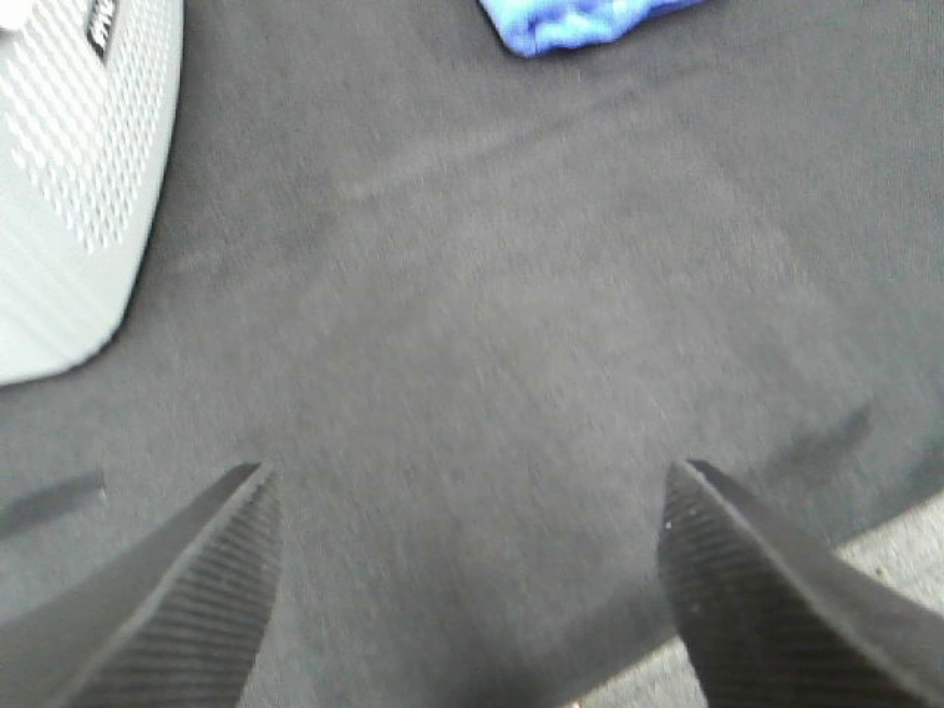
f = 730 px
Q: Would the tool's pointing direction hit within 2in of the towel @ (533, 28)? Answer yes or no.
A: no
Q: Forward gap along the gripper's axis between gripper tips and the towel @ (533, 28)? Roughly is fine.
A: 41cm
